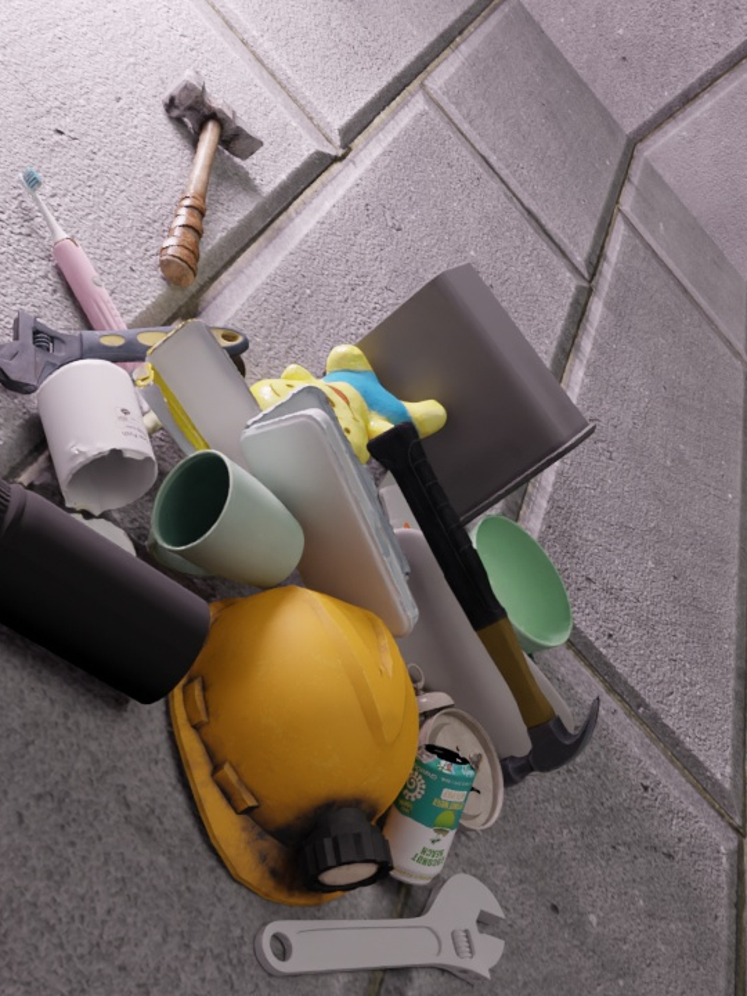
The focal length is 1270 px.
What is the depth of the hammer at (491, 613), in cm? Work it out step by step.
Edge pixels: (409, 424), (551, 770)
Physical size parallel to the image plane ≈ 33.0 cm
Size in the image = √((551 − 409)² + (770 − 424)²) = 374 px
Distance from the camera = focal length × physical size ÷ size in the image = 1270 × 33.0 ÷ 374 = 112.1 cm
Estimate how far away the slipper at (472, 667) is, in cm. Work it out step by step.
Edge pixels: (395, 528), (582, 727)
Physical size parallel to the image plane ≈ 25.6 cm
Size in the image = √((582 − 395)² + (727 − 528)²) = 273 px
Distance from the camera = focal length × physical size ÷ size in the image = 1270 × 25.6 ÷ 273 = 119.1 cm
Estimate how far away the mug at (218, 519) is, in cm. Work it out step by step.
Edge pixels: (149, 535), (304, 535)
Physical size parallel to the image plane ≈ 12.2 cm
Size in the image = 304 − 149 = 155 px
Distance from the camera = focal length × physical size ÷ size in the image = 1270 × 12.2 ÷ 155 = 100.0 cm
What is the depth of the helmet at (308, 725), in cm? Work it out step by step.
Edge pixels: (294, 585), (294, 905)
Physical size parallel to the image plane ≈ 24.3 cm
Size in the image = 905 − 585 = 320 px
Distance from the camera = focal length × physical size ÷ size in the image = 1270 × 24.3 ÷ 320 = 96.4 cm
